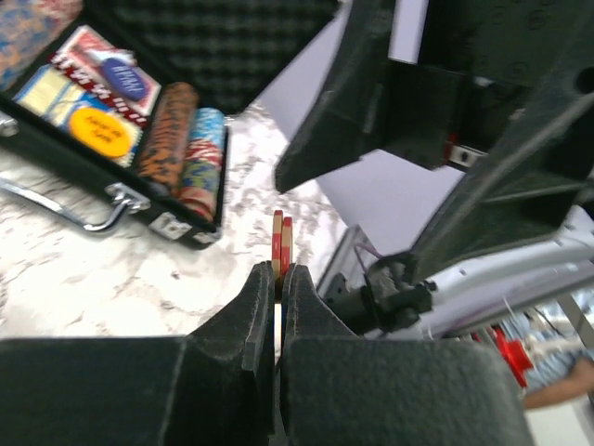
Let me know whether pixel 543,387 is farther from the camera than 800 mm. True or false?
True

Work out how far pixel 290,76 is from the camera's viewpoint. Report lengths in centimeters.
71.1 cm

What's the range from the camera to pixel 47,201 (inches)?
10.6 in

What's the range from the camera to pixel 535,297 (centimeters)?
69.9 cm

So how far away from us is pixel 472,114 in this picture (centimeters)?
17.9 cm

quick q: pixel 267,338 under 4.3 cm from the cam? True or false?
False

